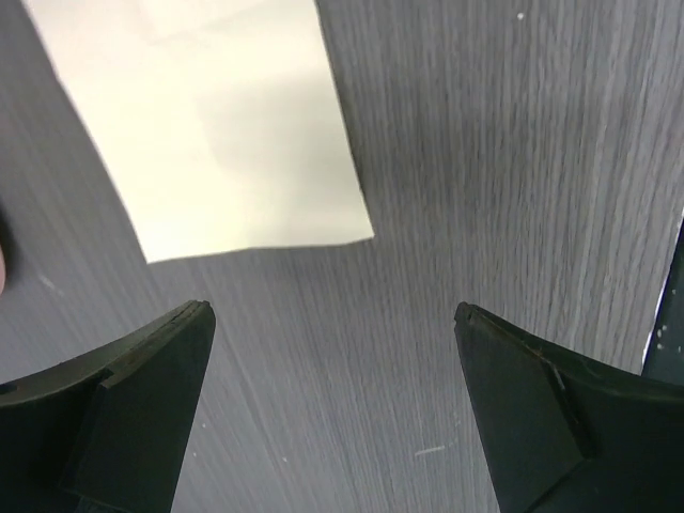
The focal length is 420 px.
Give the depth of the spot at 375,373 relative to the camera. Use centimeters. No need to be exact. 24 centimeters.
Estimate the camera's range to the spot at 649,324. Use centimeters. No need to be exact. 17 centimeters.
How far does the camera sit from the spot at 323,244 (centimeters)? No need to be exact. 21 centimeters.
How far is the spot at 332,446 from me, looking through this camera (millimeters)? 300 millimeters.
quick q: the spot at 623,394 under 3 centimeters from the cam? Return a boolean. False
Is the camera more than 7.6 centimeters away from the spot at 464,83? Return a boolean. True
